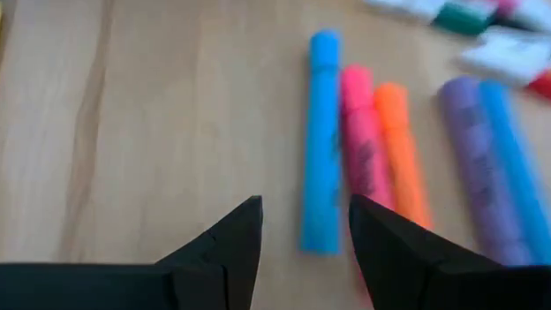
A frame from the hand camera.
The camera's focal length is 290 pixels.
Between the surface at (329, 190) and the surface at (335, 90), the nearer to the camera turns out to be the surface at (329, 190).
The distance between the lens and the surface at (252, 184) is 141mm.
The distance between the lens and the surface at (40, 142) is 131mm.
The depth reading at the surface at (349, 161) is 144mm.
